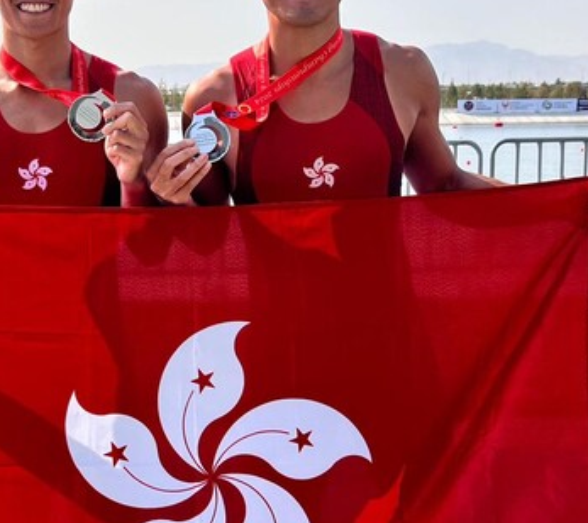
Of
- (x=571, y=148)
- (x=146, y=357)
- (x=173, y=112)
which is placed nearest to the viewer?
(x=146, y=357)

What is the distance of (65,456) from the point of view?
2.37 m

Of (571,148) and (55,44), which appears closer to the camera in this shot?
(55,44)

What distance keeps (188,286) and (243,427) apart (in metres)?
0.38

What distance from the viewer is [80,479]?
237 cm

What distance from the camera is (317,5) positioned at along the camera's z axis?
238 cm

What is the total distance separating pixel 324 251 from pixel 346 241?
0.06 meters

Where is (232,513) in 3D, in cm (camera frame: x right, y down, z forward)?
(-15, 63, 241)

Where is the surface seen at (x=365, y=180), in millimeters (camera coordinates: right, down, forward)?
(183, -212, 2529)

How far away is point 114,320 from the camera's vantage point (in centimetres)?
237

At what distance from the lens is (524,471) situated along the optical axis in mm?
2491

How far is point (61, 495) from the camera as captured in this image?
2.37m

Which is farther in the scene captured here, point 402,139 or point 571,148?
point 571,148

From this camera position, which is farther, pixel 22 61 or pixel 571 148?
pixel 571 148

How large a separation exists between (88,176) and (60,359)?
1.61ft

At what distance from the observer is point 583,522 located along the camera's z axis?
2.53 m

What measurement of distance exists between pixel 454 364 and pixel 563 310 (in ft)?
1.02

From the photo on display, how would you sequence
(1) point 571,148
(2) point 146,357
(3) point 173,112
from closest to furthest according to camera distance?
(2) point 146,357 < (3) point 173,112 < (1) point 571,148

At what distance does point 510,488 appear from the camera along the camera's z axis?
248cm

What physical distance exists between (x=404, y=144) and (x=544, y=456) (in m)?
0.87

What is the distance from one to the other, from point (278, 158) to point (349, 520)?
3.06 ft

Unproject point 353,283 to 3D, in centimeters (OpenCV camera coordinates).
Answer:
(15, 5, 243)

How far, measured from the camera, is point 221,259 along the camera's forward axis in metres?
2.39
